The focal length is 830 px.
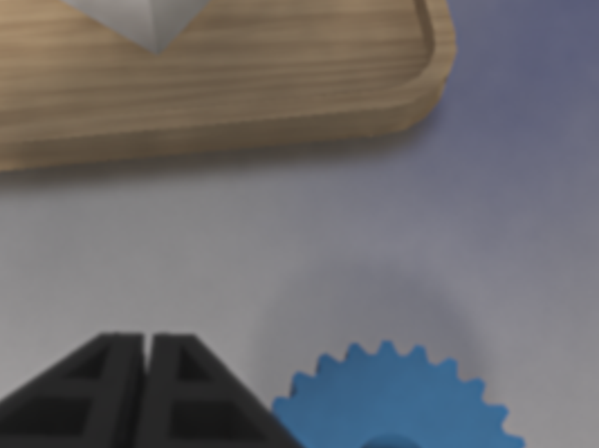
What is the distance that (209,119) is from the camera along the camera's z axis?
19.2cm

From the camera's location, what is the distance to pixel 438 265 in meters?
0.191

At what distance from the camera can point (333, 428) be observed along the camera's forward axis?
0.495 feet

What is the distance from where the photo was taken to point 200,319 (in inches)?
7.16

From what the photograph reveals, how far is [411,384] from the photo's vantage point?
15.6 cm

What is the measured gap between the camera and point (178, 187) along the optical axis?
0.645 feet

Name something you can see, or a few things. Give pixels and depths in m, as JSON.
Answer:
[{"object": "tray", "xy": [261, 34], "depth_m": 0.215}]

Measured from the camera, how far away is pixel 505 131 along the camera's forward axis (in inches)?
8.22

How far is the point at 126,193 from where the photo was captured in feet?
0.640
